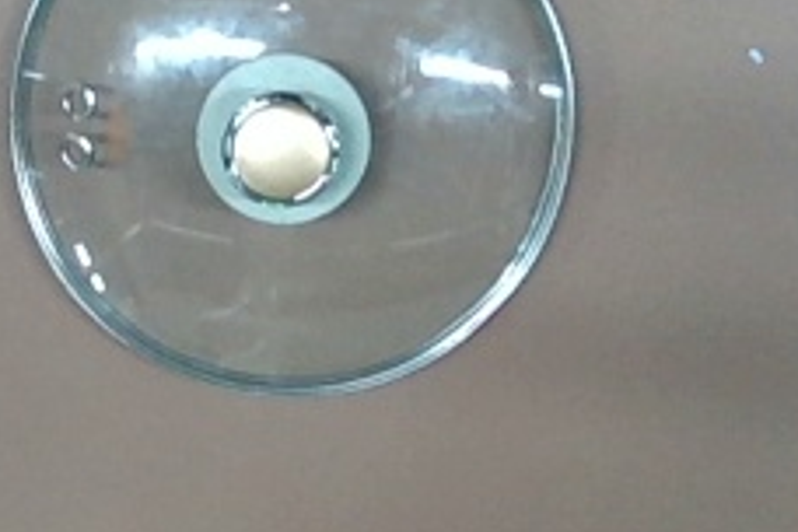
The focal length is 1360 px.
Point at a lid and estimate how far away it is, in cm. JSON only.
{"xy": [299, 85], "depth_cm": 54.4}
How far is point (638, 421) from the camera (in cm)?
61.2
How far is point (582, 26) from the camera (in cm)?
57.4
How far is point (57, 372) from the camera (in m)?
0.62
